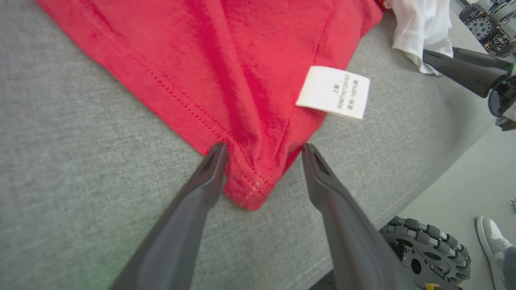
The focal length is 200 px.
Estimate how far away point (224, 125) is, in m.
0.10
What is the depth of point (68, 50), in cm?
8.0
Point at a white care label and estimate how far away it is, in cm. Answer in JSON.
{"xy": [334, 92], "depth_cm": 9.5}
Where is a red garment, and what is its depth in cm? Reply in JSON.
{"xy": [225, 72], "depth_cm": 9.7}
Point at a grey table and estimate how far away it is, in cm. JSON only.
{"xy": [72, 161], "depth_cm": 7.0}
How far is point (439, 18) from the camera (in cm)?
18.1
